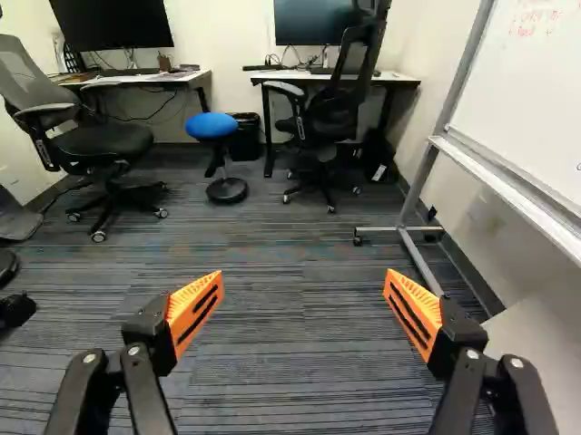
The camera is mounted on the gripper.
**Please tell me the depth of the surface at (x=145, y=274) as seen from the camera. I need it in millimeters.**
Around 1180 mm

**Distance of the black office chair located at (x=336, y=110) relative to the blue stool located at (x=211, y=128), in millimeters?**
Around 760 mm

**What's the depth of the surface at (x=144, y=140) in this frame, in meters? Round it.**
Around 1.33 m

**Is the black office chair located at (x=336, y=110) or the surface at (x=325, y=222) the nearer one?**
The black office chair located at (x=336, y=110)

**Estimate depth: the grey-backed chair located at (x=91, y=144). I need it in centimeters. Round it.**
Around 117 cm

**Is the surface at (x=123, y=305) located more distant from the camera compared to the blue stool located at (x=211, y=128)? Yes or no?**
No

